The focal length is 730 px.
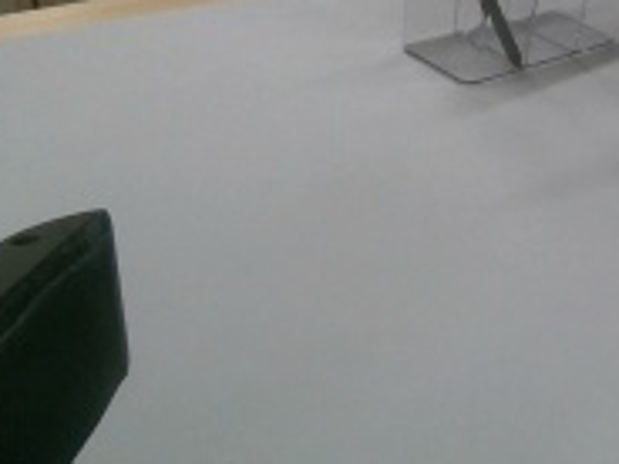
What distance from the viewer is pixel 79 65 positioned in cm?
38.3

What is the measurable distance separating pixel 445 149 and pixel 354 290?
4.01 inches

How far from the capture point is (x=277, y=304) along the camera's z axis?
243mm

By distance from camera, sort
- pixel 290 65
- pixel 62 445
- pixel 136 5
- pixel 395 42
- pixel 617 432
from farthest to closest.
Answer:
1. pixel 136 5
2. pixel 395 42
3. pixel 290 65
4. pixel 617 432
5. pixel 62 445

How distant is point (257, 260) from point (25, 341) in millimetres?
189

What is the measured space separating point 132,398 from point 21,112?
183 mm

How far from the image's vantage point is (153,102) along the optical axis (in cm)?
35.4

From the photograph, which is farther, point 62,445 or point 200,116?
point 200,116

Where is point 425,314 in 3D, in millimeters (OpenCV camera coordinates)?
(38, 27, 238)

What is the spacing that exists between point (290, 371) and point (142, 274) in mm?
67

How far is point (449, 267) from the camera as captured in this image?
10.08 inches

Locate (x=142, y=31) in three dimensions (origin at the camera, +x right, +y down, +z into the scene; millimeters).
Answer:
(-93, -113, 418)

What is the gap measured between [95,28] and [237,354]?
0.267 m

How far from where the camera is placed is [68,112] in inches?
13.58

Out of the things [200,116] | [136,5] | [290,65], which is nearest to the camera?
[200,116]

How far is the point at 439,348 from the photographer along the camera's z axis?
0.743 feet

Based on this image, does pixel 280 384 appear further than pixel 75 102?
No

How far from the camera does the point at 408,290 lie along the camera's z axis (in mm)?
247

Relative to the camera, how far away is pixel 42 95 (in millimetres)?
356

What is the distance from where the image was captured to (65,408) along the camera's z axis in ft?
0.262

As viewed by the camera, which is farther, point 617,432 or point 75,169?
point 75,169

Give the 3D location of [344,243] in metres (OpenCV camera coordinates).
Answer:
(0.013, 0.004, 0.267)

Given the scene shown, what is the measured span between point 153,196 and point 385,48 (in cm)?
17.9
